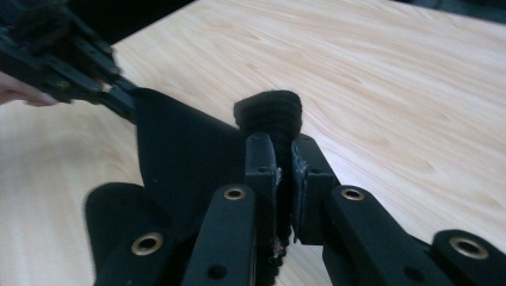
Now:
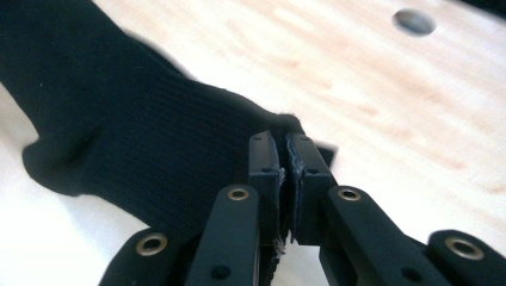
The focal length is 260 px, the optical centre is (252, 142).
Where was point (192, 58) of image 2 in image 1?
hidden
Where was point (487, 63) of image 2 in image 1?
out of view
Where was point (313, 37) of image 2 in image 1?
[405, 109]
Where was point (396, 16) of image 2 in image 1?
out of view
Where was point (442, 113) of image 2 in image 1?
out of view
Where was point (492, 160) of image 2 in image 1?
out of view
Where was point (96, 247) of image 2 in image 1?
out of view
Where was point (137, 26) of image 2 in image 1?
[229, 109]
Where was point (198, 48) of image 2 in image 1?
hidden
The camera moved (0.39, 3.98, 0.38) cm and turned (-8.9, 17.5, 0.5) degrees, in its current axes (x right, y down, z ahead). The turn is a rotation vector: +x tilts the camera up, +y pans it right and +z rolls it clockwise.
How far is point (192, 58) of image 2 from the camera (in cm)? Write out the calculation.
Same point in image 1: hidden, so can't triangulate
Estimated depth ≈ 26.5 cm
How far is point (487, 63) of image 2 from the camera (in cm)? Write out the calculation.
Same point in image 1: out of view, so can't triangulate
Estimated depth ≈ 30.0 cm
